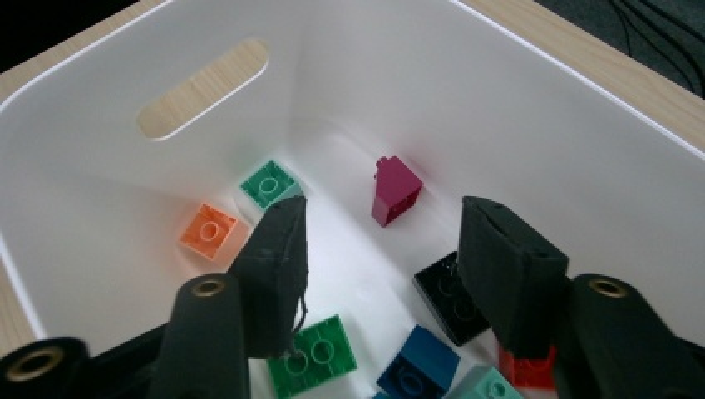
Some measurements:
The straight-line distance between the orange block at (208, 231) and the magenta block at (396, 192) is 12.8 cm.
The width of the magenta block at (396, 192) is 3.5 cm.
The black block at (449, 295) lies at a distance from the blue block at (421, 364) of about 4.4 cm.
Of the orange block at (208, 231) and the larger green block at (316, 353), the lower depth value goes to the larger green block.
